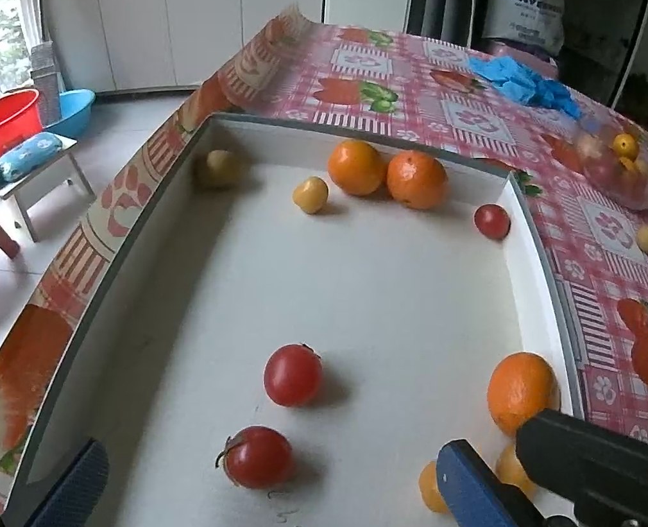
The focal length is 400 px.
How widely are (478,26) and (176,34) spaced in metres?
1.088

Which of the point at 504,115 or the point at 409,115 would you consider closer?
the point at 409,115

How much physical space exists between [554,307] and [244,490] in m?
0.166

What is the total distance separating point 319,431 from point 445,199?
0.607 feet

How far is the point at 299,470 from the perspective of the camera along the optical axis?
136mm

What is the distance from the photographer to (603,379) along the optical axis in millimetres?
187

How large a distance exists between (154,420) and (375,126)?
0.294 m

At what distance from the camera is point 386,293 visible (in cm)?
20.3

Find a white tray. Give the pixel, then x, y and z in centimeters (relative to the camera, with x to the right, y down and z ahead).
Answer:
(362, 285), at (2.0, 1.1, 20.4)

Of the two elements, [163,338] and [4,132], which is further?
[4,132]

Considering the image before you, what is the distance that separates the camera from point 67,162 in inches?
38.43

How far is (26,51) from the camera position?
1.140 meters

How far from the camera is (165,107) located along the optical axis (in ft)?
4.849

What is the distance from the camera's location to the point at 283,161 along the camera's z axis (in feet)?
0.874

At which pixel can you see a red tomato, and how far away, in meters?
(256, 456), 0.120 meters

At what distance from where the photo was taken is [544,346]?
0.569 feet

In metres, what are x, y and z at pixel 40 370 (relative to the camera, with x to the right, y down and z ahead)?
(-0.125, 0.043, 0.137)

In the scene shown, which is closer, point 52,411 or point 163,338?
point 52,411

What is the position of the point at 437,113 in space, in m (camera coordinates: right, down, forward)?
(0.118, -0.156, 0.376)
